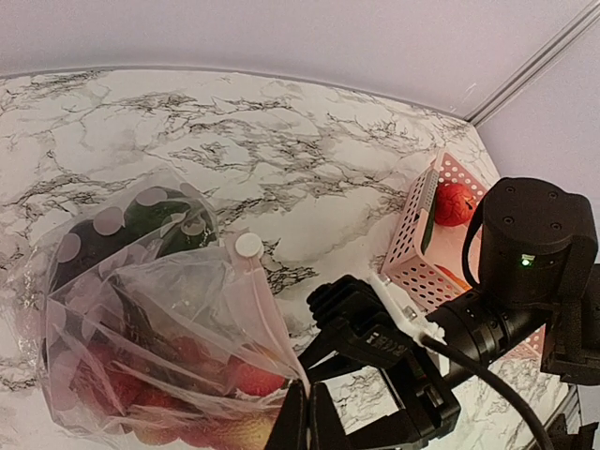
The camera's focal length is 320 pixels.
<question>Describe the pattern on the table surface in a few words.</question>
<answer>White marble with dark veins</answer>
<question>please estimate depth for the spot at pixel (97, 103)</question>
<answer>32 centimeters.</answer>
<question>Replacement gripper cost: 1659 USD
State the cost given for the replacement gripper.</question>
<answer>1659 USD</answer>
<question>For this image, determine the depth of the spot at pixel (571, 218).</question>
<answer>13 centimeters.</answer>
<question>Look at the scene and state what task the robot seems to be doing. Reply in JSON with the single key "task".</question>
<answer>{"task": "handling a clear plastic bag of produce"}</answer>
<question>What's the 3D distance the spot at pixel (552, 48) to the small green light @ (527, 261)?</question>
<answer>72 centimeters.</answer>
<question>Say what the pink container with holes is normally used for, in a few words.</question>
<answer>Holding or storing items</answer>
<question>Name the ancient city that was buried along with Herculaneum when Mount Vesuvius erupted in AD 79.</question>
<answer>Pompeii</answer>
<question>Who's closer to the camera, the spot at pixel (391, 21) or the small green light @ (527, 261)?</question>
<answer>The small green light @ (527, 261).</answer>
